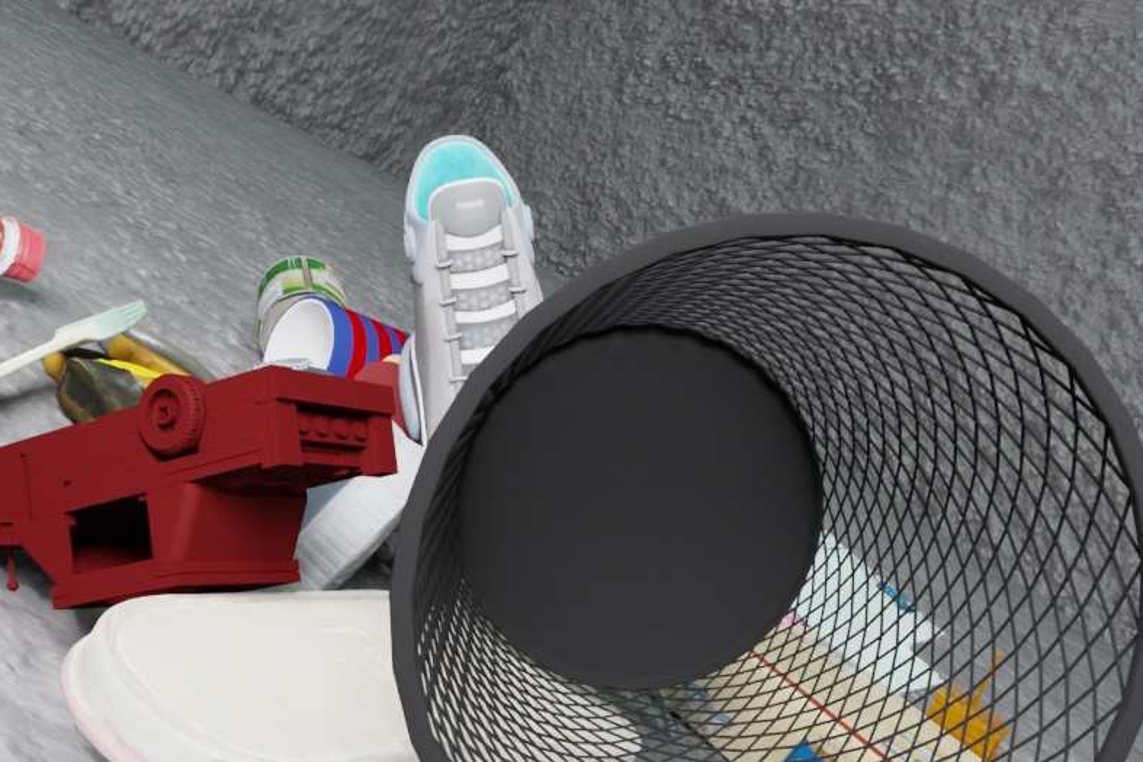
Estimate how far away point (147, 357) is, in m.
0.721
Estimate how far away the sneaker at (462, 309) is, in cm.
62.5
